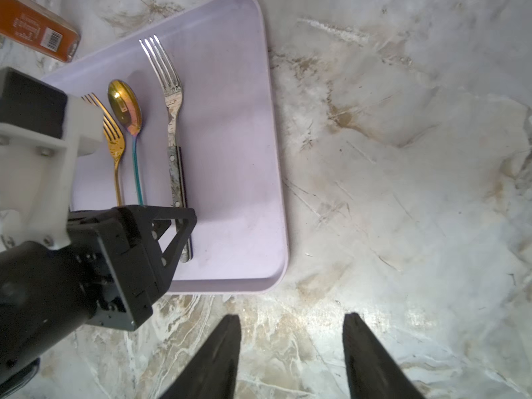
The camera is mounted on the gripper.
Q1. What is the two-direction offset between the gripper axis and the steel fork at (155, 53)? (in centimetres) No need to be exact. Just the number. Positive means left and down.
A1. (+16, -11)

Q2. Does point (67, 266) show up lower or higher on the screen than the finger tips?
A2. higher

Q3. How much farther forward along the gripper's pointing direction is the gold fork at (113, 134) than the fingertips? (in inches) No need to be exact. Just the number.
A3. 8

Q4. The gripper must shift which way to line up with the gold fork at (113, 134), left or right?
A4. left

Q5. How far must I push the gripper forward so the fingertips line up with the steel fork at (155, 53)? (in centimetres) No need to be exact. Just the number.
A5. 23

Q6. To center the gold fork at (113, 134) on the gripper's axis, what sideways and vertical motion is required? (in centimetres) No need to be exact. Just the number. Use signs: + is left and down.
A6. (+21, -3)

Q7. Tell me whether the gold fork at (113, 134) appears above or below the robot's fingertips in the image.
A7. above

